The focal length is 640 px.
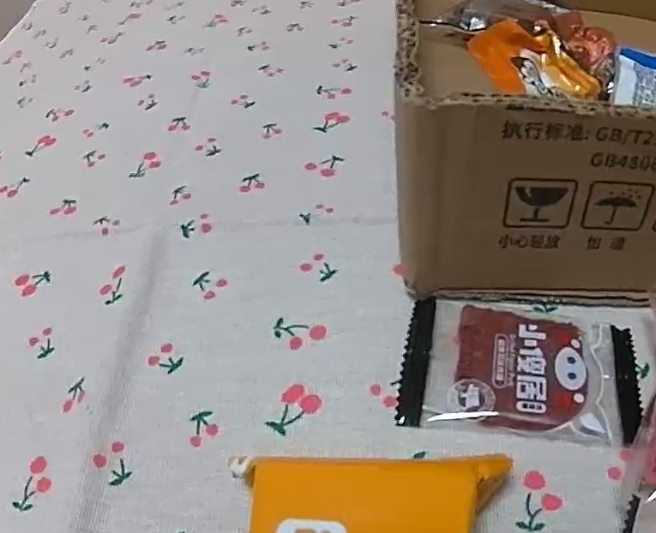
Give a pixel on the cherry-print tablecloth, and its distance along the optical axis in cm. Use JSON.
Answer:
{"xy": [95, 209], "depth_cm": 26.0}

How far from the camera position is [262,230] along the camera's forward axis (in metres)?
0.24

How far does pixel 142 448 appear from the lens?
0.18 meters

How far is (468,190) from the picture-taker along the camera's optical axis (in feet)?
0.57

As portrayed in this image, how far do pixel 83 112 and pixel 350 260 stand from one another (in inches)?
7.40

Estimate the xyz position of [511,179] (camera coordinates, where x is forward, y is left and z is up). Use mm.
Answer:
(172, -50, 25)

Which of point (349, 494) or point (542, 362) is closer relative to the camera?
point (349, 494)

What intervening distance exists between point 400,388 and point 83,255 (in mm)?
137

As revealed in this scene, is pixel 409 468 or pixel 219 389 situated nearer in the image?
pixel 409 468

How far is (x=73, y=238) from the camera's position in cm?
24.9

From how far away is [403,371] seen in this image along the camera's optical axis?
0.624 feet

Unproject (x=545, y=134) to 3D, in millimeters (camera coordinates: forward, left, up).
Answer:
(159, -56, 36)

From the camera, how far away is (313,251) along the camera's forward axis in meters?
0.23

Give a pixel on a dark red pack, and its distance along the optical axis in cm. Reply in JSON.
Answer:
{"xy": [518, 372], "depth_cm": 18.2}

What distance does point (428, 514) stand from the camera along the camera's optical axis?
0.13 meters

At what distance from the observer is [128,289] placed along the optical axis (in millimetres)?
225

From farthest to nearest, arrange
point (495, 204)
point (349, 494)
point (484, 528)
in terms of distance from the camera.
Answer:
point (495, 204)
point (484, 528)
point (349, 494)
